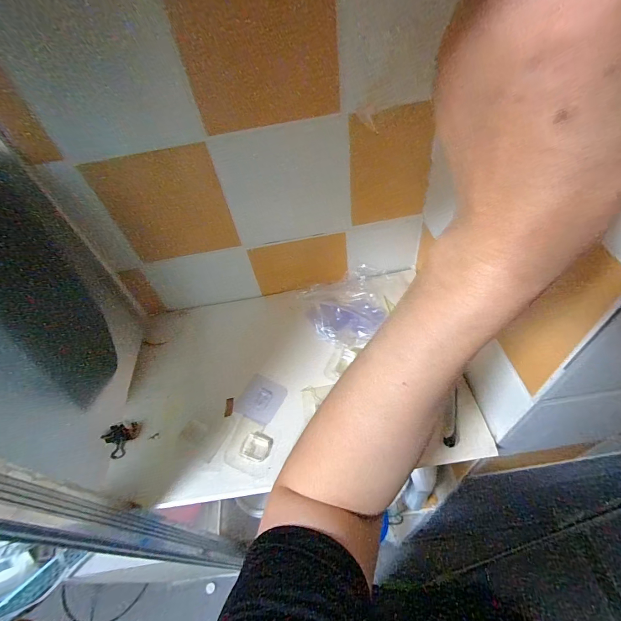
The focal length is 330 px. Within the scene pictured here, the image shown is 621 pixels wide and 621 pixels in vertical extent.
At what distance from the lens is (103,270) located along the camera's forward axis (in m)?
0.46

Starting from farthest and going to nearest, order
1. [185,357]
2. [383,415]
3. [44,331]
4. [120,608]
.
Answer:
[120,608] → [185,357] → [44,331] → [383,415]

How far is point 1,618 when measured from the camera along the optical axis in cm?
59.3

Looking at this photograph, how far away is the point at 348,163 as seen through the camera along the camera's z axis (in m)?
0.40

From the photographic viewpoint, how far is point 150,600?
1180mm

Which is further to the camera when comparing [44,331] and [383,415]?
[44,331]

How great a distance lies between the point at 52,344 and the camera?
1.132ft

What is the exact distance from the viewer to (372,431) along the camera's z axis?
0.20m

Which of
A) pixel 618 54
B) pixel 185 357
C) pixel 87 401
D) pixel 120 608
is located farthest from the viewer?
pixel 120 608

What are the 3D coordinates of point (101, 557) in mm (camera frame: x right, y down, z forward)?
(-441, 523, 701)

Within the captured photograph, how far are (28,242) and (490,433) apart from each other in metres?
0.54

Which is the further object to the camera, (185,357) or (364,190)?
(185,357)

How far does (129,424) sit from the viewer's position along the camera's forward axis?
40.7cm

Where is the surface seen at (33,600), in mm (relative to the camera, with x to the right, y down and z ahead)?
(-519, 544, 622)

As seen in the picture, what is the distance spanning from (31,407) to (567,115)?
408 millimetres

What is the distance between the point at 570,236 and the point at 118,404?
1.628 feet

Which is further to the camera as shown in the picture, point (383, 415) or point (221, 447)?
point (221, 447)

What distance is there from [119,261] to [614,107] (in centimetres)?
53.4

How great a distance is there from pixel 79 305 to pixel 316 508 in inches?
14.44

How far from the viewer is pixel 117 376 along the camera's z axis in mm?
447

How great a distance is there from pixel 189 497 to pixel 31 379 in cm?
19.6

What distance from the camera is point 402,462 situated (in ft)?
0.72

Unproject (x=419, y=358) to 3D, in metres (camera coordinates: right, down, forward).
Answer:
(0.057, 0.025, 0.173)
